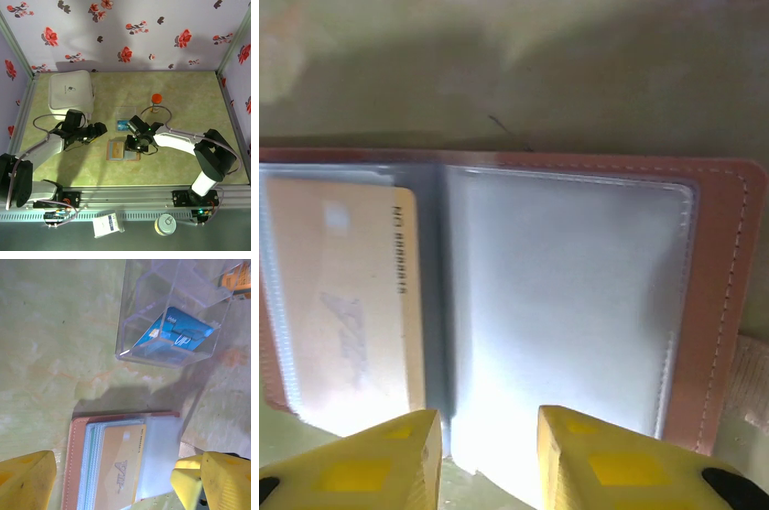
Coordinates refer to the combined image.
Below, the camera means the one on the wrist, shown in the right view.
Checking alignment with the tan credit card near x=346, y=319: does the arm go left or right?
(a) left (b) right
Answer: a
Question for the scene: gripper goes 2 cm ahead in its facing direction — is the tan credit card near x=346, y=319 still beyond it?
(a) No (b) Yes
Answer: b
